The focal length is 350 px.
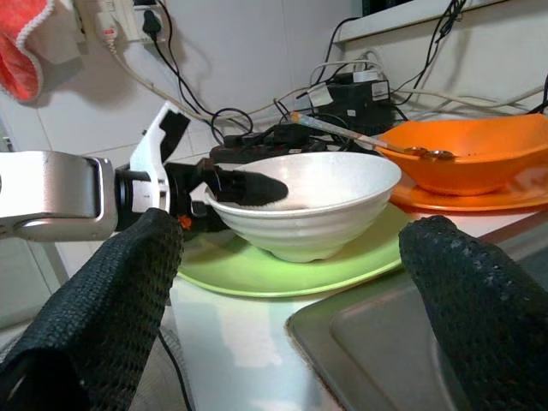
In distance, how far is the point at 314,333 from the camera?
198 millimetres

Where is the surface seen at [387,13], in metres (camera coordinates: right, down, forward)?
(0.225, -0.370, 0.671)

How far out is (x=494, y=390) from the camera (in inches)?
2.53

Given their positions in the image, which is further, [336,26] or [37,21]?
[336,26]

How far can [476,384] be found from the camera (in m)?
0.068

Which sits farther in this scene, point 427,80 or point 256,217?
point 427,80

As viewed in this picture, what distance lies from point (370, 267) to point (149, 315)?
0.192 m

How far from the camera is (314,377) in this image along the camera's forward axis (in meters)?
0.176

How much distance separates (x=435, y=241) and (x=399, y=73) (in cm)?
72.8

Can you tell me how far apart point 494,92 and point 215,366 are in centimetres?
58.8

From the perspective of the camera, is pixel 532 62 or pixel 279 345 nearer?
pixel 279 345

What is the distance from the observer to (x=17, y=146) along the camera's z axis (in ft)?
2.131

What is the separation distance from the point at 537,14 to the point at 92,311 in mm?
624

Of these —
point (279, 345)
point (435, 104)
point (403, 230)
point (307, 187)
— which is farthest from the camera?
point (435, 104)

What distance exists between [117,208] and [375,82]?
602mm

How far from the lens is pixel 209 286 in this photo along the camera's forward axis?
0.252 metres

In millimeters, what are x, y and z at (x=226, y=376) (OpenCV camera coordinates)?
(-26, 98, 188)

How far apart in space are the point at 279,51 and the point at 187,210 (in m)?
0.638

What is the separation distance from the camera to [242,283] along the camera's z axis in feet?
0.830

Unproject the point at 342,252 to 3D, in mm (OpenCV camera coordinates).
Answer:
(55, 41, 270)

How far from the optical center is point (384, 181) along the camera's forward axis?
0.902 feet

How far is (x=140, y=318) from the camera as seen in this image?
71 mm

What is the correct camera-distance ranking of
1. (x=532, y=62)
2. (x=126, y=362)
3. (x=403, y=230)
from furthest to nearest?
(x=532, y=62) → (x=403, y=230) → (x=126, y=362)
